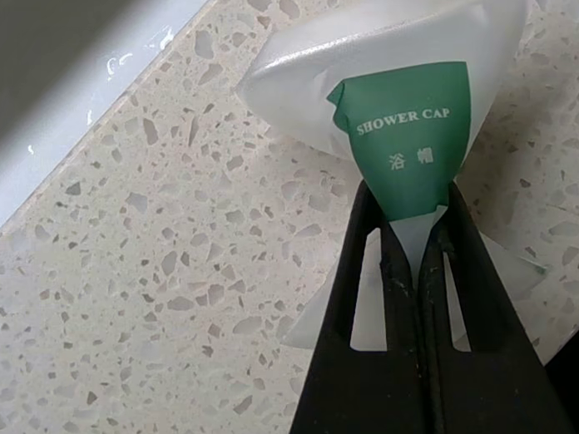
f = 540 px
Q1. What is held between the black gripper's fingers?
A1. a shower cap packet

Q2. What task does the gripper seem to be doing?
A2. It seems to be picking up or placing a small packet.

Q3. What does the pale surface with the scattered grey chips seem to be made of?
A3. It seems to be made of terrazzo or a similar engineered stone.

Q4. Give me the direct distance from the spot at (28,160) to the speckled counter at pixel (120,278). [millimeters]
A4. 167

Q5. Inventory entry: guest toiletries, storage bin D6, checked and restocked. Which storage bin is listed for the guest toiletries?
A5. The guest toiletries are listed in storage bin D6.

